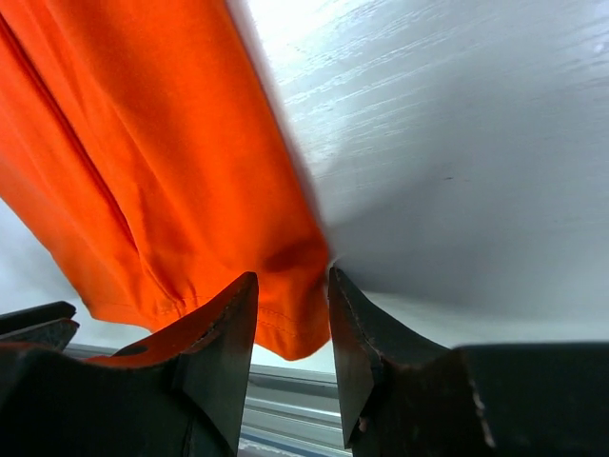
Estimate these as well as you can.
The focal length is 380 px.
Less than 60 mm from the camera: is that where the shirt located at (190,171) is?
nope
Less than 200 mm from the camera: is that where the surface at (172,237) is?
yep
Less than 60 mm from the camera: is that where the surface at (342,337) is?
nope
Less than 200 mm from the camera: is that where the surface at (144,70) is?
yep
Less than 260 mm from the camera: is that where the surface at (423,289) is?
yep
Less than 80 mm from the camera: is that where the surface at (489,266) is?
nope
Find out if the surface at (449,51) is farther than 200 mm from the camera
nope
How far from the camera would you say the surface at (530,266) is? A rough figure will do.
Approximately 109 mm.
